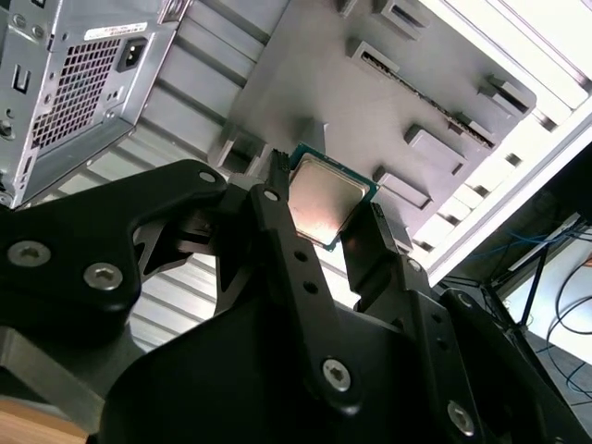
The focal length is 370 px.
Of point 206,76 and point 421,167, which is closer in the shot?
point 206,76

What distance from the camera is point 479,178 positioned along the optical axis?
352 mm

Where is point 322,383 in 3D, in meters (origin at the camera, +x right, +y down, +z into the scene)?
(0.005, 0.027, 0.060)

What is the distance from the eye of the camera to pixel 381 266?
12.5cm

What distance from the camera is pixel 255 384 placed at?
2.47 inches

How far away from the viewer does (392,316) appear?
0.102 metres

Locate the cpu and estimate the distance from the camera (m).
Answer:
[326, 198], 0.149 m

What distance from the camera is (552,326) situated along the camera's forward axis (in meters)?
1.413

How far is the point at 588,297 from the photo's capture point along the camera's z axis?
133.1 cm

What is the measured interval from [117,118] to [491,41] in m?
0.318

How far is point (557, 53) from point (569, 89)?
34mm

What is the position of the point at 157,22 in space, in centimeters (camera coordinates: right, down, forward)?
(-9.0, -13.0, 23.8)

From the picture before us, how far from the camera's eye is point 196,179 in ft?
0.341

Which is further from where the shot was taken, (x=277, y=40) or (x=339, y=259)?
(x=339, y=259)

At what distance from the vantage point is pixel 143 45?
27.6cm

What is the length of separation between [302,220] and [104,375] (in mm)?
102

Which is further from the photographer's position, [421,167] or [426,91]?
[421,167]

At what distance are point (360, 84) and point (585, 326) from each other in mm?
1625
